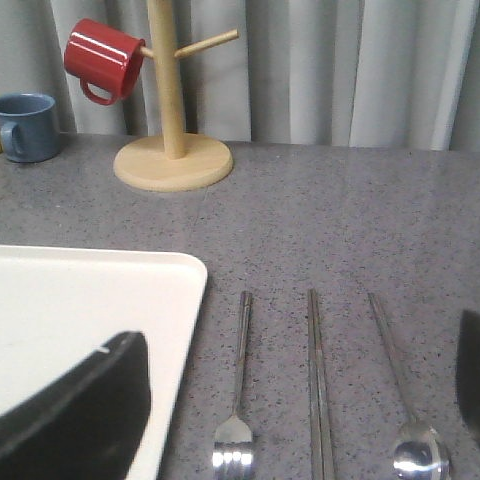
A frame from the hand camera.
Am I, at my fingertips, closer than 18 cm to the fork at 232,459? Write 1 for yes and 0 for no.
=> 0
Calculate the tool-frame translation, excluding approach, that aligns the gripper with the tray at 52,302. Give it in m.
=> The alignment correction needed for the tray at 52,302 in the end effector's frame is 0.212 m to the left and 0.135 m down.
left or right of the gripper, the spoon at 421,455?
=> Relative to the end effector, the spoon at 421,455 falls on the right.
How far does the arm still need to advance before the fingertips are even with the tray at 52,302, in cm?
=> Counting only the direction the gripper points, the tray at 52,302 is ahead of the jaw tips by 27.3 cm.
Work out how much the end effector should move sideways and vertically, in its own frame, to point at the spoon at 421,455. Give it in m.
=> The sideways and vertical offset from the gripper's axis to the spoon at 421,455 is 0.076 m to the right and 0.179 m down.
